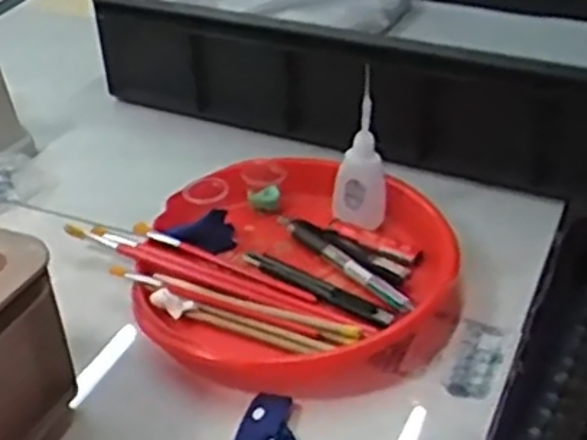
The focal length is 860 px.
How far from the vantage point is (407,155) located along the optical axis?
79.2 centimetres

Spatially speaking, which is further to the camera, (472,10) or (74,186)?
(472,10)

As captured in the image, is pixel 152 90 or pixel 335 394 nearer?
pixel 335 394

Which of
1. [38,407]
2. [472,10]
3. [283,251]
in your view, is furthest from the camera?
[472,10]

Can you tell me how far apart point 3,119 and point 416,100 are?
0.379 m

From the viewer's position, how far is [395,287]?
24.97 inches

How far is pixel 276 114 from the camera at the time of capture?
0.817m

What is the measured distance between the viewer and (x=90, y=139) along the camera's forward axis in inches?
32.97

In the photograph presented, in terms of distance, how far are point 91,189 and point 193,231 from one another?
0.160 m

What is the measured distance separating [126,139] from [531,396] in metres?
0.467

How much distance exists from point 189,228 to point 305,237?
9.2 centimetres

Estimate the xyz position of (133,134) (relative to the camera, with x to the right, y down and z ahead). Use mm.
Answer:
(-161, -86, 862)

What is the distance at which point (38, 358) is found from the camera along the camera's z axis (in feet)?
1.718

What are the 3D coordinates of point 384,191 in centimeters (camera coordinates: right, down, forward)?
(7.4, -2.4, 70.7)

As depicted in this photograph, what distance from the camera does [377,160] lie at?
684 millimetres

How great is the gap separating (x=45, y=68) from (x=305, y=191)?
43.1 centimetres

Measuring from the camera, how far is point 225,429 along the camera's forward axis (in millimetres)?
548

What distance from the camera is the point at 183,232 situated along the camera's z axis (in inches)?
26.69

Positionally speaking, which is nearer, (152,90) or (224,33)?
(224,33)

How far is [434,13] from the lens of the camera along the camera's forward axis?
1095 millimetres

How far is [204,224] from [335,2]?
0.405m

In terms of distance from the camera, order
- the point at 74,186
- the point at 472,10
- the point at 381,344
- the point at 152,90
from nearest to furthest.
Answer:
1. the point at 381,344
2. the point at 74,186
3. the point at 152,90
4. the point at 472,10

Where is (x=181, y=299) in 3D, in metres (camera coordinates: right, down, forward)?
(-0.082, 0.058, 0.623)
